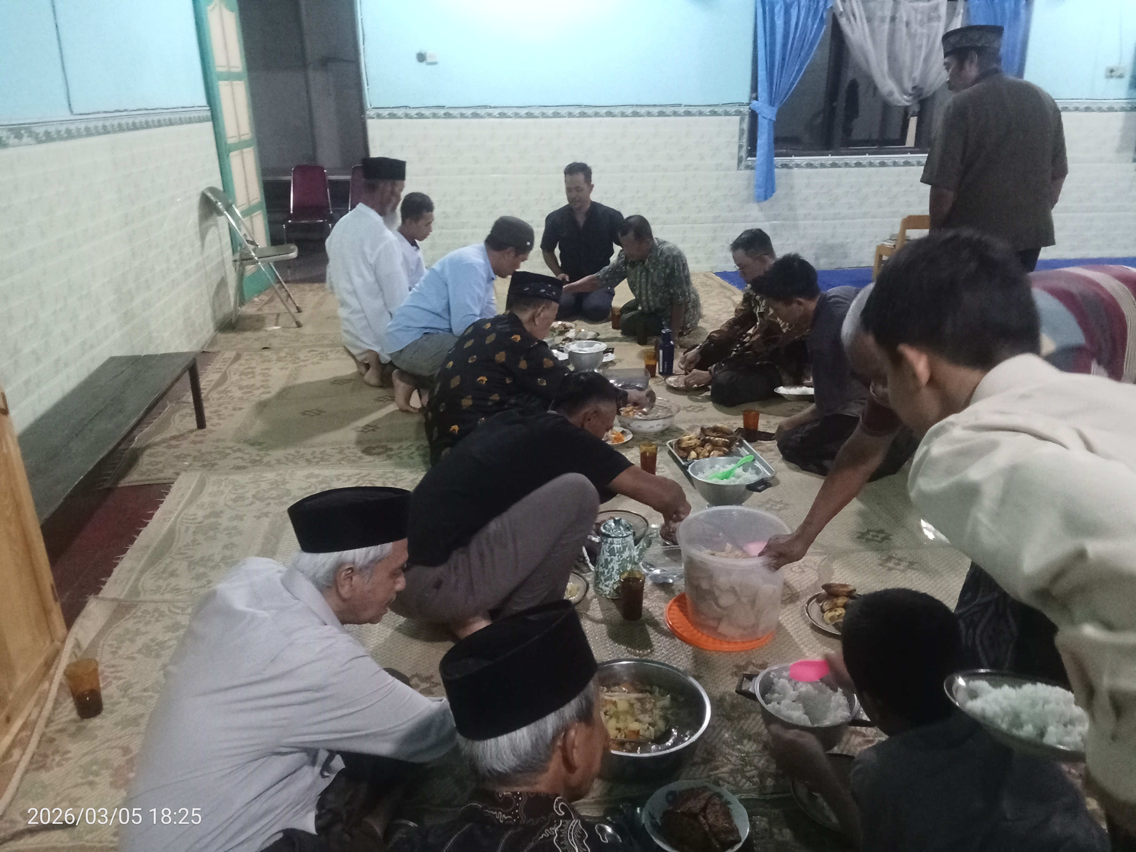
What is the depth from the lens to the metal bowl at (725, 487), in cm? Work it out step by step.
Opposite edges: (690, 474), (763, 471)
Actual span across the line of sight ≈ 25.9 cm
Span in pixels = √((763 − 690)² + (474 − 471)²) = 73 px
Focal length ≈ 890 px
Distance = focal length × actual span ÷ span in pixels = 890 × 25.9 ÷ 73 = 315.8 cm
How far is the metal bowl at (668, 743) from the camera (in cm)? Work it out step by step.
Opposite edges: (646, 659), (646, 782)
Actual span across the line of sight ≈ 27.2 cm
Span in pixels = 782 − 659 = 123 px
Distance = focal length × actual span ÷ span in pixels = 890 × 27.2 ÷ 123 = 196.8 cm
